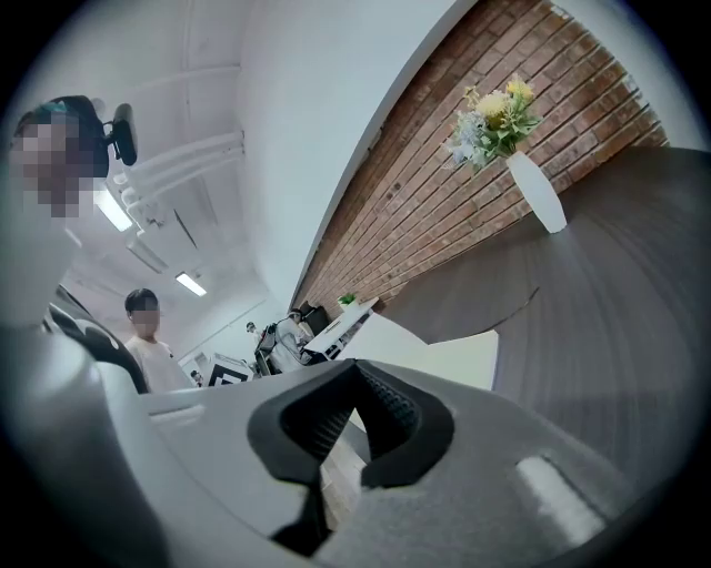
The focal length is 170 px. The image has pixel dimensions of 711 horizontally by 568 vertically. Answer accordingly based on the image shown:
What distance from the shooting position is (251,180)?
151.1 centimetres

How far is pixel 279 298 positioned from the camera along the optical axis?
3.621 metres

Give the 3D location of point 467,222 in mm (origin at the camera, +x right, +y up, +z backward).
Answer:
(457, 236, -609)

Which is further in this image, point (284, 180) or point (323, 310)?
point (323, 310)

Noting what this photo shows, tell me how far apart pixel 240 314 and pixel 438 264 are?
4546 mm

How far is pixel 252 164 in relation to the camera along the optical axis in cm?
132.3

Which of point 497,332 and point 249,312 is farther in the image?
point 249,312

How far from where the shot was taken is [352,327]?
124.5 cm

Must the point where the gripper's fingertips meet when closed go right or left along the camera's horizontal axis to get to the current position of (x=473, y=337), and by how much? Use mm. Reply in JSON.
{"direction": "right", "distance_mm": 207}

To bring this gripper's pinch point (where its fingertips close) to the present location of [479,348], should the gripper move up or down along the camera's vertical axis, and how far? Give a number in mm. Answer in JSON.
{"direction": "down", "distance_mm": 56}

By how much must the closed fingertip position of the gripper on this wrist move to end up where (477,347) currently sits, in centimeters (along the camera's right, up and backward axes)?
(19.8, -5.6, -11.8)

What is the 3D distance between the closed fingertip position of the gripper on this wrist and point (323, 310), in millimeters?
2366

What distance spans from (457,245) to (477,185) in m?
0.272

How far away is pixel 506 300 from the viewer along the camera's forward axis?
262 mm

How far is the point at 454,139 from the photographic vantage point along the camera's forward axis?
1.016 feet

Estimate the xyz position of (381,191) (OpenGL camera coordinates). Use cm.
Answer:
(12.7, 45.3, -80.7)

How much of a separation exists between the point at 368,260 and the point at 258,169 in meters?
1.360

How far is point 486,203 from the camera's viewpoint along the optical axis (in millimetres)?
520

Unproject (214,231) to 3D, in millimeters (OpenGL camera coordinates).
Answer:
(-2386, 810, -2300)

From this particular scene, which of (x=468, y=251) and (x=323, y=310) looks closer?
(x=468, y=251)

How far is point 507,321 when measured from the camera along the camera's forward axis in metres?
0.223

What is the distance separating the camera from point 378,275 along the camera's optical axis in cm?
117.7

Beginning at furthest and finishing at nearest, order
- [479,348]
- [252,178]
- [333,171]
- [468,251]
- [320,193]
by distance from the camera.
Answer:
[252,178] > [320,193] > [333,171] > [468,251] > [479,348]

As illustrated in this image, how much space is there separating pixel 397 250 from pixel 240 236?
319.8 cm

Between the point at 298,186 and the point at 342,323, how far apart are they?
108.1 cm

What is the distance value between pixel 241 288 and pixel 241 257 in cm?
96.6

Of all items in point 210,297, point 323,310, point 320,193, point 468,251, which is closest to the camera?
point 468,251
